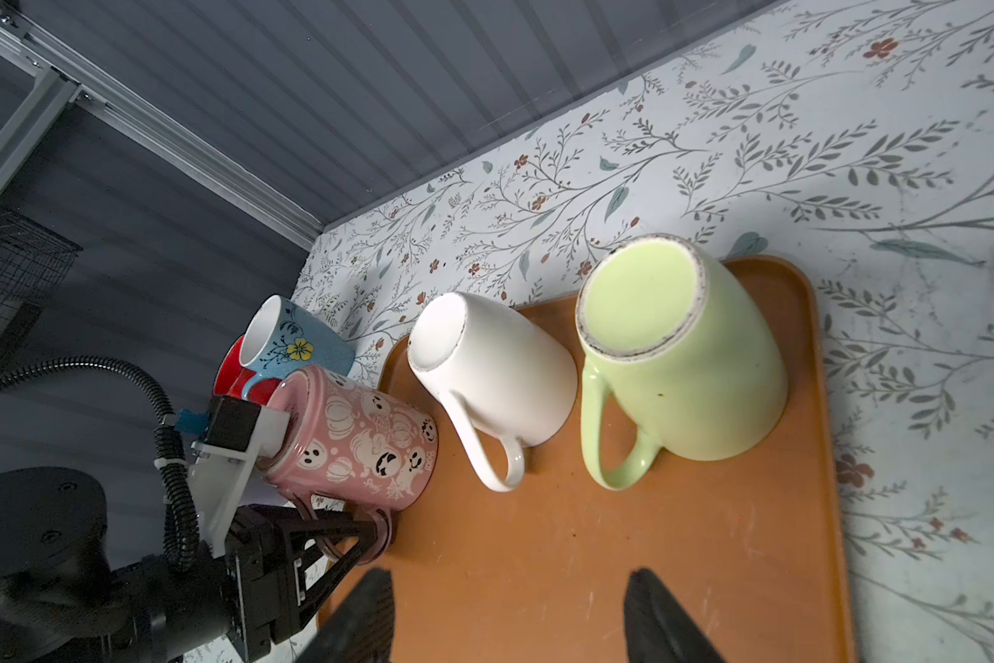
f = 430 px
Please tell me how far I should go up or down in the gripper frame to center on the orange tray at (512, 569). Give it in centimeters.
Down by 16.0 cm
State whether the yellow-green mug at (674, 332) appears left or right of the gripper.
Right
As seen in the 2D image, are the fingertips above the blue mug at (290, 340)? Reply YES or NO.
NO
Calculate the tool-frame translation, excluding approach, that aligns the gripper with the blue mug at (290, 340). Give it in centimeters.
Left by 24.1 cm; down by 11.1 cm
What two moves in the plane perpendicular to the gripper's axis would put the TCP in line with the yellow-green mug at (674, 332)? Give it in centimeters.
Right by 6.0 cm; up by 2.1 cm
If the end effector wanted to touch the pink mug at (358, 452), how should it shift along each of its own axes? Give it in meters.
Left by 0.117 m; down by 0.120 m; forward by 0.191 m
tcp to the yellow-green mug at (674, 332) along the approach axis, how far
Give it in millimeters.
86 mm
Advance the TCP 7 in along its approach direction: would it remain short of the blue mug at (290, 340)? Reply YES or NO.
YES
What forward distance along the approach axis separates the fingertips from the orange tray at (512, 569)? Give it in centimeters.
13.0 cm
